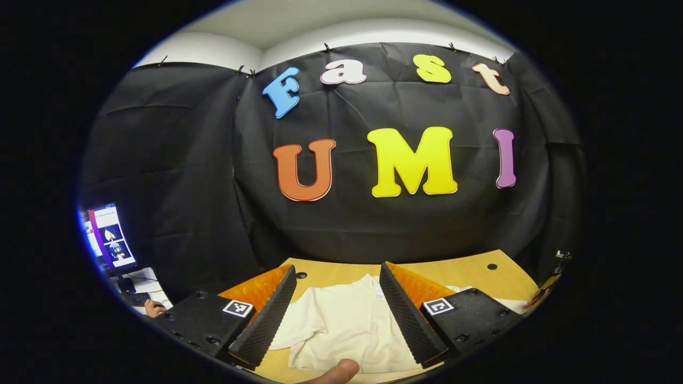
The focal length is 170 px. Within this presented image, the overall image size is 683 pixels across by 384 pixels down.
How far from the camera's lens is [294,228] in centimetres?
75.3

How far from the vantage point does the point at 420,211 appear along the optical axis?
0.590 meters

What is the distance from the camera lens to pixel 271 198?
771mm

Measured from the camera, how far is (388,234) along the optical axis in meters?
0.643

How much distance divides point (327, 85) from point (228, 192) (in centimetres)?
79.4

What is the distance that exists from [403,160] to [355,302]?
0.573m

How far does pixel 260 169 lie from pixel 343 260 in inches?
24.65

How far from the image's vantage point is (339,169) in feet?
2.213

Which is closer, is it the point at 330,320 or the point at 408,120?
the point at 330,320

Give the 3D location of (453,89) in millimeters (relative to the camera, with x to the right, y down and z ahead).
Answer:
(503, -535, 486)

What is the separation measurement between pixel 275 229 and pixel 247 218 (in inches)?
7.38

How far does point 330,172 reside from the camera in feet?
2.255

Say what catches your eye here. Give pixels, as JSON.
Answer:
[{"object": "cream garment", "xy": [341, 325]}]

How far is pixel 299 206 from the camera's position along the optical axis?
29.20 inches

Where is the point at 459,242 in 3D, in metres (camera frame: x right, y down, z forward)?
(0.502, 0.228, 0.570)

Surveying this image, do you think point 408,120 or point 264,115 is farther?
point 264,115

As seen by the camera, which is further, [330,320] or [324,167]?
[324,167]

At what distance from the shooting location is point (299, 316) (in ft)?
1.187
